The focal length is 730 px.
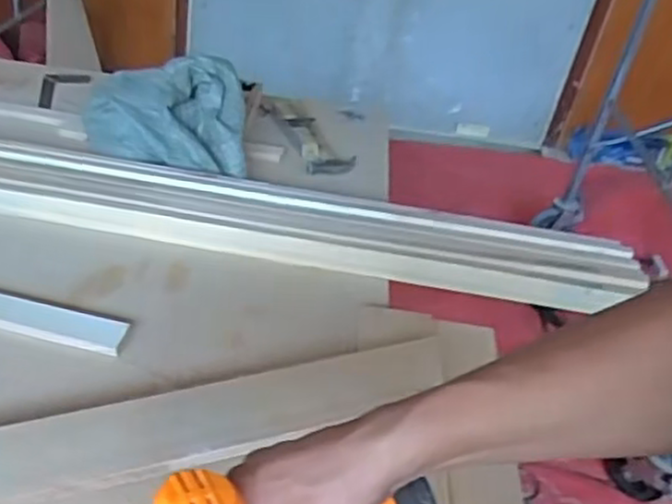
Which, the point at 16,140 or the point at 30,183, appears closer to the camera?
the point at 30,183

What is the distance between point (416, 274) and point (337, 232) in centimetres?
13.7

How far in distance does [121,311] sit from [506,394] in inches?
26.20

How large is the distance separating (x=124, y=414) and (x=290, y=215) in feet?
1.603

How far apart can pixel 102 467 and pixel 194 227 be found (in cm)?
48.4

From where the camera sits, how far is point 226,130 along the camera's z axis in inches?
49.95

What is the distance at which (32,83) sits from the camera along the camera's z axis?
1.489 metres

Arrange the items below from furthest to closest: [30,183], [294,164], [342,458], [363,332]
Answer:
[294,164], [30,183], [363,332], [342,458]

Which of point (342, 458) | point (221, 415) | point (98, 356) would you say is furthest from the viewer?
point (98, 356)

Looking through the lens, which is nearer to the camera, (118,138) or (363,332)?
(363,332)

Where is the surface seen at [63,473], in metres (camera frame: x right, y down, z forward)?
(-0.282, 0.230, 0.713)

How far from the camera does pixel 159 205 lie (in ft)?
3.751

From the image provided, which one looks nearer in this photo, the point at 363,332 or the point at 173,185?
the point at 363,332

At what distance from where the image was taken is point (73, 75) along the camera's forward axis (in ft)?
5.175

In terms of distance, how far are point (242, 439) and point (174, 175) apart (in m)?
0.579

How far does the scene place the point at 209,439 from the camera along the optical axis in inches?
31.13

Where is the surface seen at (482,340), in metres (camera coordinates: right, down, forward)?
(0.198, 0.124, 1.061)

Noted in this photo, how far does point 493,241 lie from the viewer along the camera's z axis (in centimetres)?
118.8

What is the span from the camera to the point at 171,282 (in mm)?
1050

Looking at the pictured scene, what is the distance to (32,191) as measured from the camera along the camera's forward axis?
1.126 meters

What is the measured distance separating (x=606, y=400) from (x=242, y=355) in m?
0.580

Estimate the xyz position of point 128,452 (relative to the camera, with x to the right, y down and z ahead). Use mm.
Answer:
(-222, 216, 750)

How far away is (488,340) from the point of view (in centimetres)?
107.6
